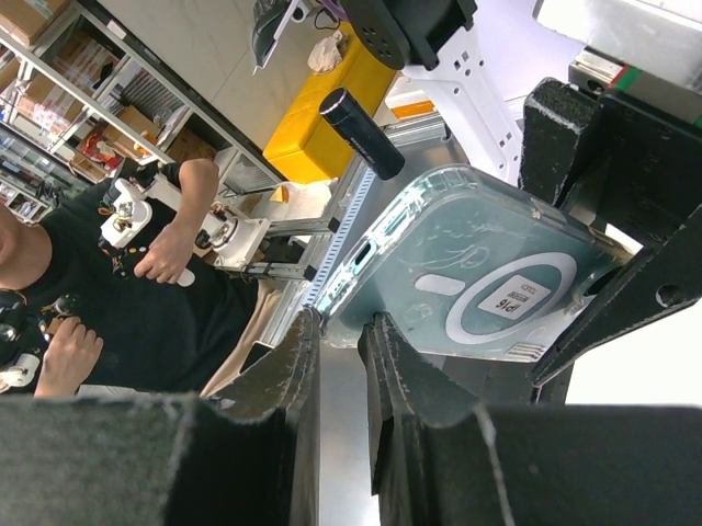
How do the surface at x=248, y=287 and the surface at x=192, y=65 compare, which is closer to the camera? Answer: surface at x=248, y=287
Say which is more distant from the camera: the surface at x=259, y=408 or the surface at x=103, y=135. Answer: surface at x=103, y=135
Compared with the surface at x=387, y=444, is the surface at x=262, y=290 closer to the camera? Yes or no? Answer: No.
